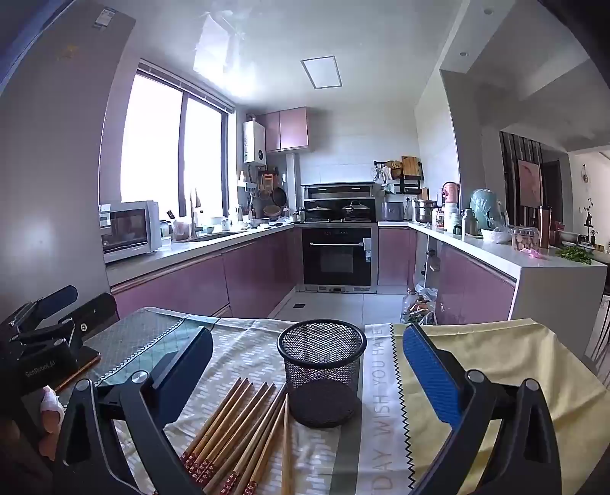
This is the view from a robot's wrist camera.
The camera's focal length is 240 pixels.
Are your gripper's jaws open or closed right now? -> Wide open
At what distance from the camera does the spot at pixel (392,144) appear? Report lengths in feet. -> 8.4 ft.
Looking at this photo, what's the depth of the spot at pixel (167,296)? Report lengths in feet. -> 2.8 ft.
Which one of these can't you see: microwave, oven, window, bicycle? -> Bicycle
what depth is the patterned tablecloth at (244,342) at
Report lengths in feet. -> 1.3 ft.
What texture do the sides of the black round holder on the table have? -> Open wire mesh
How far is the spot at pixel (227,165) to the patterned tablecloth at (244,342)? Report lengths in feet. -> 8.1 ft.
